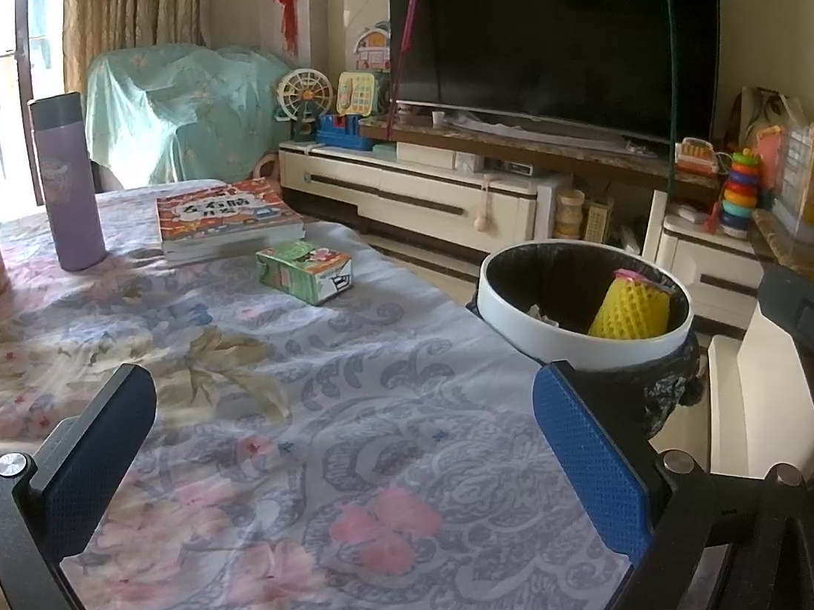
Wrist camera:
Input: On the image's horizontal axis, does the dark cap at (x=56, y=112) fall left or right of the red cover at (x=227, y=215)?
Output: left
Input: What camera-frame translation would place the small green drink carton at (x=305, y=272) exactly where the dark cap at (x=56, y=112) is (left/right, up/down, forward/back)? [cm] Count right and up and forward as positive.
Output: (-26.9, +15.9, +1.7)
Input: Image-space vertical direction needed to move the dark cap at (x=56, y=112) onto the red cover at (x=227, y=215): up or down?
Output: down
